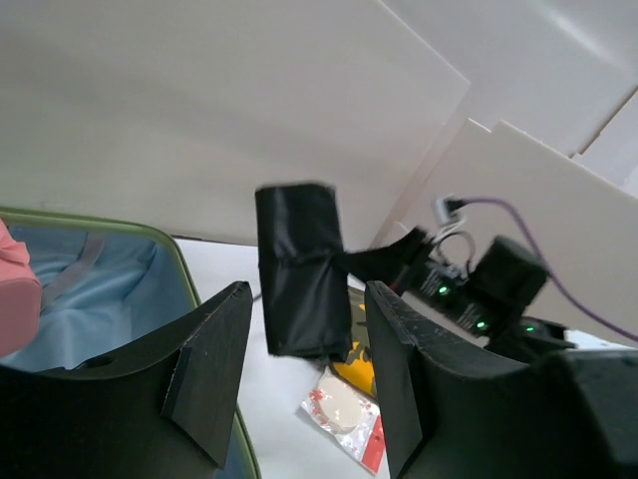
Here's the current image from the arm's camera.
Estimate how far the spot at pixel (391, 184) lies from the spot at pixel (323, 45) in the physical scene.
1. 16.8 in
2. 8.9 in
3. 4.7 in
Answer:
1. 16.8 in
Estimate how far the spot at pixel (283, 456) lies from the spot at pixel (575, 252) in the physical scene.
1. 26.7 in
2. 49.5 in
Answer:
1. 26.7 in
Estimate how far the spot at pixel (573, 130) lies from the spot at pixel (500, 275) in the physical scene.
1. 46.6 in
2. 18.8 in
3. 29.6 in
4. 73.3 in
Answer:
1. 46.6 in
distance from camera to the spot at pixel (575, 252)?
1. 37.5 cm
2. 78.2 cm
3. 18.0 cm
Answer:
2. 78.2 cm
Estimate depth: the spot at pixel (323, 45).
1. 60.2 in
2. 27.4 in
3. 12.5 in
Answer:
2. 27.4 in
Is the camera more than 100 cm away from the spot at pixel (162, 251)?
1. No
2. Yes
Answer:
1. No
